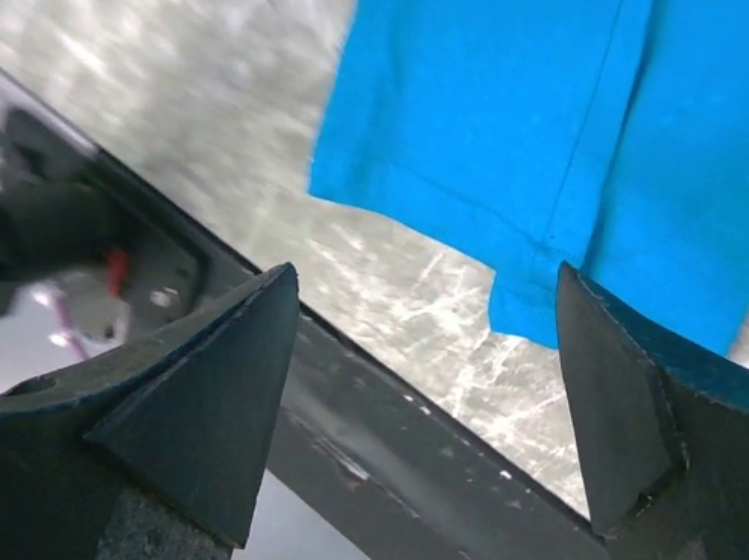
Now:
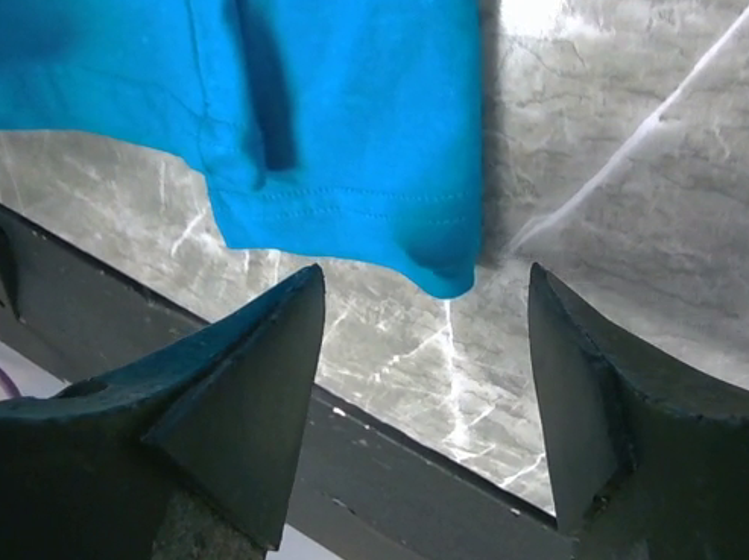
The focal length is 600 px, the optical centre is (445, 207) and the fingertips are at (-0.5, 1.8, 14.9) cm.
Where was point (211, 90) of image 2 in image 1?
[559, 228]
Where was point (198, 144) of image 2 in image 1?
[522, 258]
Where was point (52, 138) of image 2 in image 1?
[332, 208]
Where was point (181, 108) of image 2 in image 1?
[513, 230]
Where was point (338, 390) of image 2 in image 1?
[514, 456]
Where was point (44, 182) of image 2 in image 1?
[292, 237]
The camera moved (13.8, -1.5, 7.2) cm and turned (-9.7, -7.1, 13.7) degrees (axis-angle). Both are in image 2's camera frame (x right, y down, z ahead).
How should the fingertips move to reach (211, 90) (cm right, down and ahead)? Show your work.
In image 1: (559, 228)
Lens distortion: small
With the camera's turn undone = (559, 228) rotated by (9.7, 7.1, -13.7) degrees = (629, 88)
Parallax in x = 629 - 211 = 418 px
Pixels from centre = 629 - 445 = 184 px
Depth = (focal length * move right - pixels from centre * move ahead) / parallax = (600 * 13.8 - 184 * 7.2) / 418 = (8280 - 1324.8) / 418 = 6955.2 / 418 = 16.6 cm
Right of the camera = (x - centre x) * depth / focal length = (211 - 445) * 16.6 / 600 = -6.5 cm
Down from the camera = (y - centre y) * depth / focal length = (90 - 207) * 16.6 / 600 = -3.2 cm
From the fingertips = (right, down, depth) - fingertips = (-6.5, -3.2, 16.6) - (-0.5, 1.8, 14.9) = (-6.0, -5.0, 1.7) cm
Between the fingers? no
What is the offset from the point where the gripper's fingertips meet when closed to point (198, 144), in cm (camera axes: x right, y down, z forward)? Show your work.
In image 1: (522, 258)
Lens distortion: small
With the camera's turn undone = (522, 258) rotated by (9.7, 7.1, -13.7) degrees = (597, 128)
Parallax in x = 597 - 198 = 399 px
Pixels from centre = 597 - 445 = 152 px
Depth = (focal length * move right - pixels from centre * move ahead) / parallax = (600 * 13.8 - 152 * 7.2) / 399 = (8280 - 1094.4) / 399 = 7185.6 / 399 = 18.0 cm
Right of the camera = (x - centre x) * depth / focal length = (198 - 445) * 18.0 / 600 = -7.4 cm
Down from the camera = (y - centre y) * depth / focal length = (144 - 207) * 18.0 / 600 = -1.9 cm
From the fingertips = (right, down, depth) - fingertips = (-7.4, -1.9, 18.0) - (-0.5, 1.8, 14.9) = (-6.9, -3.7, 3.1) cm
Between the fingers? no
